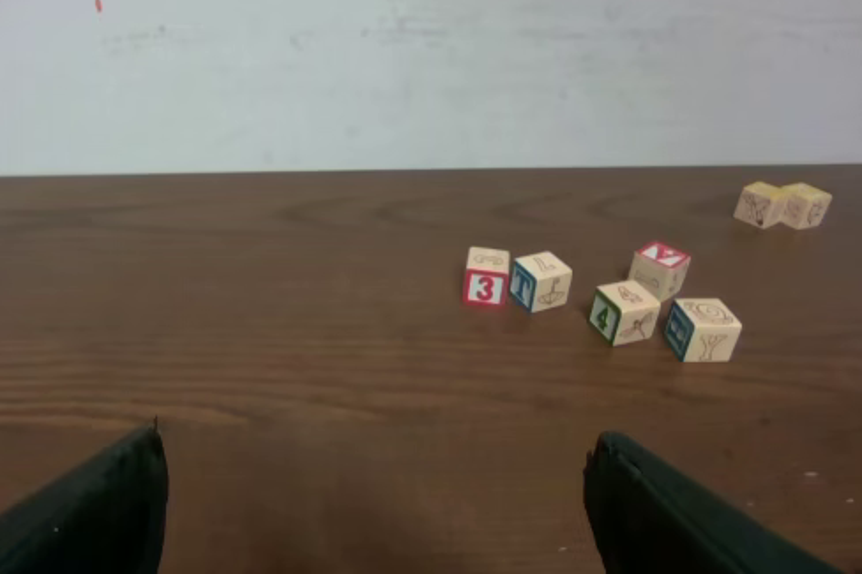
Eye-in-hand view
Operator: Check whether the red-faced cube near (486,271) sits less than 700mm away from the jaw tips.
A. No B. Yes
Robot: B.
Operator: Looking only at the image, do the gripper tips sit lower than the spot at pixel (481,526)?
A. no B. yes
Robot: A.
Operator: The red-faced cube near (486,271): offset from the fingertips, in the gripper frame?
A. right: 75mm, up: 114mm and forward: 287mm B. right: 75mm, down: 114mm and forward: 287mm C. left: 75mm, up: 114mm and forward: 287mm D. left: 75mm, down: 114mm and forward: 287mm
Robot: B.
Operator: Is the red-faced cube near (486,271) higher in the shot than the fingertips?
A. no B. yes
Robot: B.
